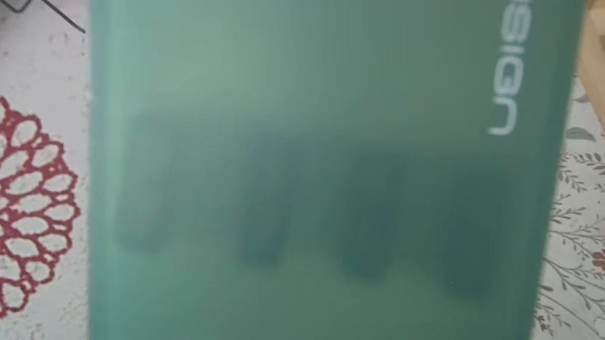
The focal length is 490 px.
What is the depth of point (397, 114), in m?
0.071
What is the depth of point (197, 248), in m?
0.074
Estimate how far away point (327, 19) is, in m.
0.068
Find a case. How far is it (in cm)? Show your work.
Location: (312, 72)
Edge pixels: (90, 196), (552, 200)
Size in the image = sqrt((552 - 90)^2 + (200 - 196)^2) = 462 px
Real size ≈ 6.9 cm
Distance = focal length * real size / size in the image = 490 * 6.9 / 462 = 7.3 cm
